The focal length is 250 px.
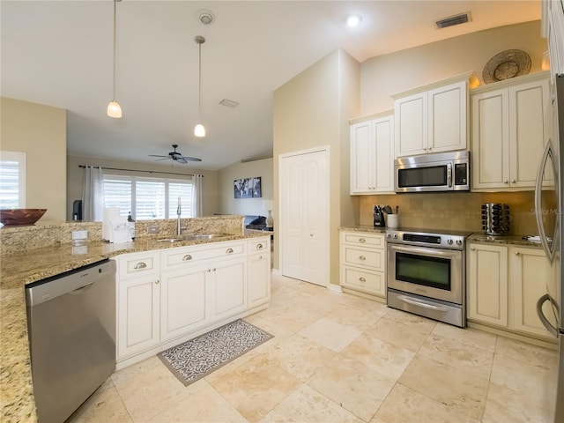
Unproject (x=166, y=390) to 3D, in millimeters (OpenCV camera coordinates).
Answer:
(-778, 1204, 1673)

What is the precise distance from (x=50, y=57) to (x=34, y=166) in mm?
1716

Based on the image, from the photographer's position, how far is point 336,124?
11.5ft

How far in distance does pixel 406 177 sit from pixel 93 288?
3223 millimetres

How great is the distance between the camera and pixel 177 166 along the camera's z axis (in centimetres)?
851

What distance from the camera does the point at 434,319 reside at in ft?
8.62

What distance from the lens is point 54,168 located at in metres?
4.05

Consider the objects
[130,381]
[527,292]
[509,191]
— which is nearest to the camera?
[130,381]

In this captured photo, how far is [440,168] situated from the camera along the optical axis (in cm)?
281

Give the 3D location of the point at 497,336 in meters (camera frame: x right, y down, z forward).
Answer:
(2.02, 1.17, 2.34)

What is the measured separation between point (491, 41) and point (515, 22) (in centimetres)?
24

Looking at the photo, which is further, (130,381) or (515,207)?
(515,207)

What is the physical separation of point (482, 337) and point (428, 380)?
3.23 ft

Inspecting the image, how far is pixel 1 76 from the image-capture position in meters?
3.29

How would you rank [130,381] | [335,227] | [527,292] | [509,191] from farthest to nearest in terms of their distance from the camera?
[335,227]
[509,191]
[527,292]
[130,381]

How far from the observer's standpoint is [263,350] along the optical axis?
83.5 inches

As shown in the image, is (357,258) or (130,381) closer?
(130,381)

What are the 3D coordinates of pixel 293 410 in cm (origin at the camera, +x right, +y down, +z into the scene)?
(7, 121, 152)

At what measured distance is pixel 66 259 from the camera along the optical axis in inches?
60.6

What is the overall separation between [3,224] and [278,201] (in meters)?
3.17

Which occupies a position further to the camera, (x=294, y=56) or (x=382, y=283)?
(x=294, y=56)

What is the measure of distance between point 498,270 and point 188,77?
465cm

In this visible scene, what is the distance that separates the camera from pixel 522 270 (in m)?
2.20
